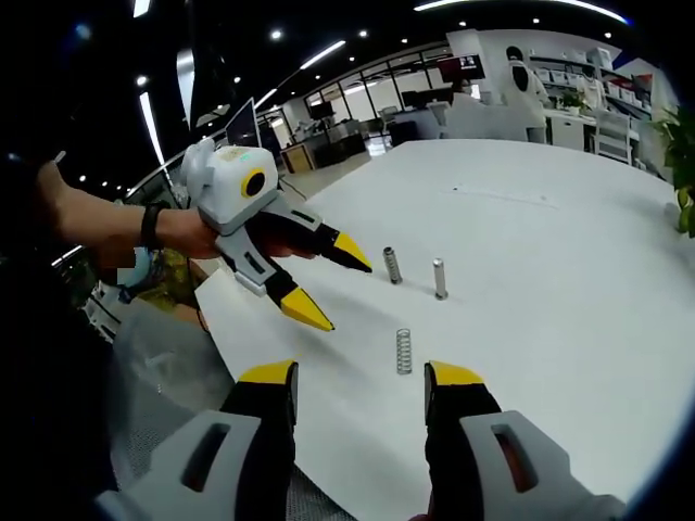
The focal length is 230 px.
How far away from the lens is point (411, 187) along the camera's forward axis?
23.07 inches

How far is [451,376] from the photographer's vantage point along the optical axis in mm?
86

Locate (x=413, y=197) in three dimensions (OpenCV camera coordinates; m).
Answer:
(0.137, -0.167, 0.535)

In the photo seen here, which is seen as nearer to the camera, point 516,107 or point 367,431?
point 367,431

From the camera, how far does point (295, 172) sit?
494.9 cm

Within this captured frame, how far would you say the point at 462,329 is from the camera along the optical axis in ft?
0.78

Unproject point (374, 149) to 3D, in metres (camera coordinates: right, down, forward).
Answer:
(0.376, -2.583, 4.658)

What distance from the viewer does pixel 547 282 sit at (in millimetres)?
231

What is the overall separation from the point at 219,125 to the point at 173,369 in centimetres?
644.2

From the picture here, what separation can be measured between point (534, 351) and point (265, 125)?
6594 millimetres

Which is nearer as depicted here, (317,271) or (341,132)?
(317,271)

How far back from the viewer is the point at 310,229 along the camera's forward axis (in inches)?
8.85

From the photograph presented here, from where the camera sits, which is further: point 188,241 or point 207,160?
point 188,241

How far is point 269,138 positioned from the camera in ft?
16.69

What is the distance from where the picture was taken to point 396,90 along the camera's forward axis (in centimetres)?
449.8

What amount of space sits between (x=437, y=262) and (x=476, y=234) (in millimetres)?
160

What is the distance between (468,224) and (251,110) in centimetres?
60.6

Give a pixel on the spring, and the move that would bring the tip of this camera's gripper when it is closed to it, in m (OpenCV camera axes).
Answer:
(404, 352), offset (0.049, 0.036, 0.116)
